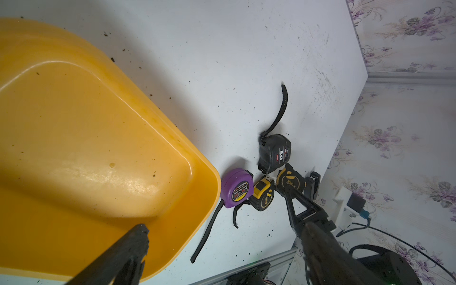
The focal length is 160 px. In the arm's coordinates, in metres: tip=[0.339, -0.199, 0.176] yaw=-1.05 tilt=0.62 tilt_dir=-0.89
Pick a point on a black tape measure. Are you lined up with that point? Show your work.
Black tape measure: at (274, 144)
Going straight down, the gripper lands at: (156, 142)
Offset right in the picture ≈ 0.210 m
Offset up in the picture ≈ -0.043 m
Picture right, in the arm's axes = (cos(yaw), sin(yaw)) = (cos(-1.05), sin(-1.05)) = (0.498, -0.867)
Picture up, in the arm's axes = (-sin(yaw), cos(yaw)) = (0.867, 0.498)
Move = offset right × picture right + offset up × picture up = 0.210 × (0.498, -0.867) + (-0.043) × (0.867, 0.498) = (0.067, -0.203) m
New position = tip + move = (0.339, -0.199) + (0.067, -0.203) = (0.406, -0.402) m
Length of the move = √(0.067² + (-0.203)²) = 0.214 m
Lined up (within 0.02 m)? 0.214 ≥ 0.02, so no
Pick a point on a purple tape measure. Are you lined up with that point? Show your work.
Purple tape measure: at (236, 191)
Going straight down, the gripper lands at: (156, 142)
Offset right in the picture ≈ 0.120 m
Offset up in the picture ≈ -0.113 m
Picture right, in the arm's axes = (cos(yaw), sin(yaw)) = (cos(-1.05), sin(-1.05)) = (0.498, -0.867)
Picture up, in the arm's axes = (-sin(yaw), cos(yaw)) = (0.867, 0.498)
Move = offset right × picture right + offset up × picture up = 0.120 × (0.498, -0.867) + (-0.113) × (0.867, 0.498) = (-0.038, -0.160) m
New position = tip + move = (0.339, -0.199) + (-0.038, -0.160) = (0.301, -0.359) m
Length of the move = √((-0.038)² + (-0.160)²) = 0.164 m
Lined up (within 0.02 m)? 0.164 ≥ 0.02, so no
